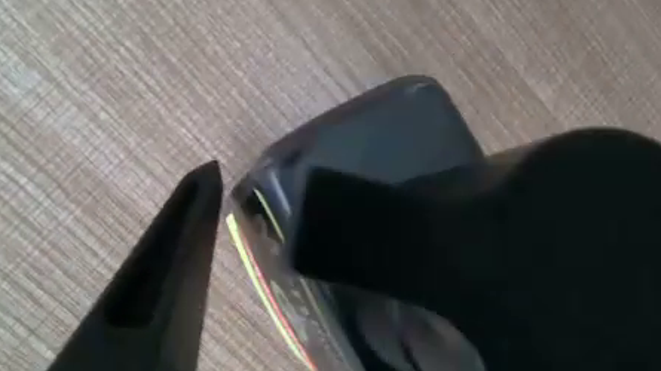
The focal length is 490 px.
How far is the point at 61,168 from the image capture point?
155mm

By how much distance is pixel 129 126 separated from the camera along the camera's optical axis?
159 mm

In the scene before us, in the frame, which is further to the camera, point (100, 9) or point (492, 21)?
point (492, 21)

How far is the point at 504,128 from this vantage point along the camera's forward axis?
0.190m

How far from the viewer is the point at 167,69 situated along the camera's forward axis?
0.529ft

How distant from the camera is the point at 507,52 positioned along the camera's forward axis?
0.189m

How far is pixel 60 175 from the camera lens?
6.09 inches

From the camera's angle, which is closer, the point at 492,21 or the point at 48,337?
the point at 48,337

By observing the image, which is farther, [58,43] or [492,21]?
[492,21]

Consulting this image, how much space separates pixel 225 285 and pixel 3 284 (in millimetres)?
71

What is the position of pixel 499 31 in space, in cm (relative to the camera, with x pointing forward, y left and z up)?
(18.8, -6.4, 5.8)

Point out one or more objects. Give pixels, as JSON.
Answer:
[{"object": "box", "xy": [361, 158]}]

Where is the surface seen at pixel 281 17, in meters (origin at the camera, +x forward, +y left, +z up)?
(0.169, 0.017, 0.058)

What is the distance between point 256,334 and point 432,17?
0.439 feet

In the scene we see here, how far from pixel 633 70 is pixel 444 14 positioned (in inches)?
3.32

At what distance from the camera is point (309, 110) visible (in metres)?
0.173

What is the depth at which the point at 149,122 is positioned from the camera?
160mm

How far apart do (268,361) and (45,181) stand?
3.87 inches
